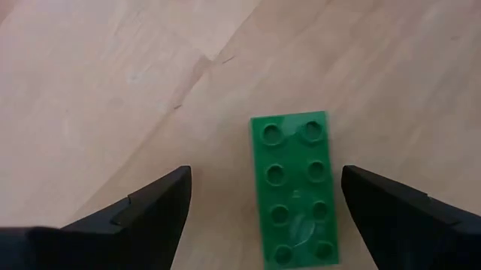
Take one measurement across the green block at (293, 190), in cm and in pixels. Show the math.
Real size ≈ 3.0 cm
Opposite edges: (257, 194), (332, 187)
Size in pixels = √((332 − 257)² + (194 − 187)²) = 75 px
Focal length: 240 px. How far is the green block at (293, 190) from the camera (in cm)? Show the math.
Depth = focal length × real size ÷ size in pixels = 240 × 3.0 ÷ 75 = 9.6 cm
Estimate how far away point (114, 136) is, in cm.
11.6
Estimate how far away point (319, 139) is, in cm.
9.9
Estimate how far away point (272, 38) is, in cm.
11.7
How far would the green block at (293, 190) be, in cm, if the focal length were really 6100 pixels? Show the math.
Depth = focal length × real size ÷ size in pixels = 6100 × 3.0 ÷ 75 = 244.0 cm
